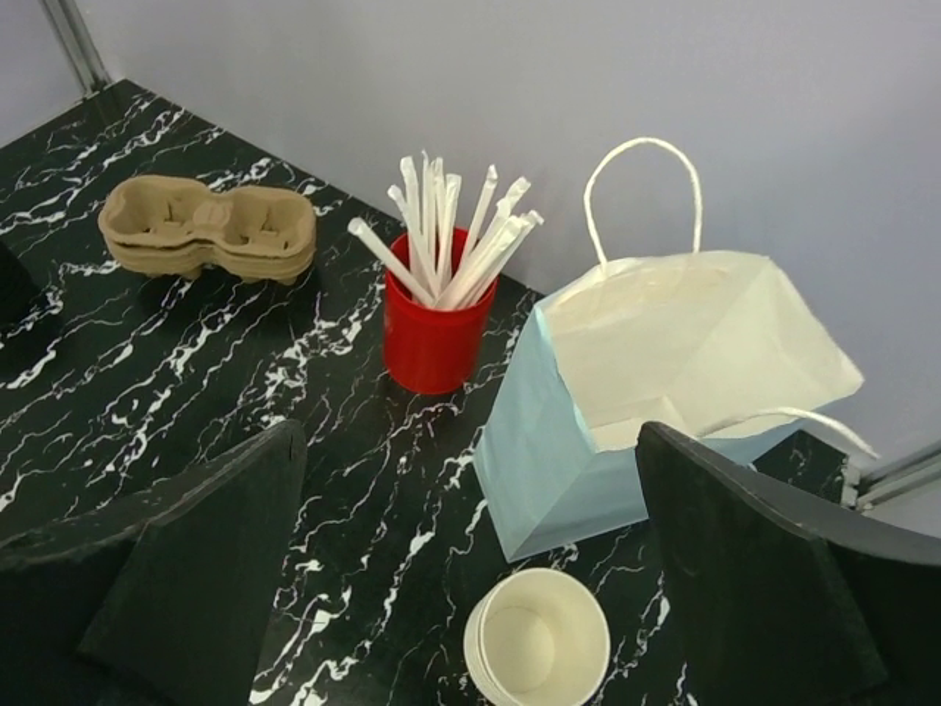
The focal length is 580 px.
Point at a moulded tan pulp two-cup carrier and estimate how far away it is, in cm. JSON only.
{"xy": [165, 224], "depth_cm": 66.0}
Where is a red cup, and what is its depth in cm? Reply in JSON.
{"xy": [433, 346], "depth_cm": 55.7}
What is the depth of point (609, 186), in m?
0.572
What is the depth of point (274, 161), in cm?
78.8
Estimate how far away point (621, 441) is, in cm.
62.4
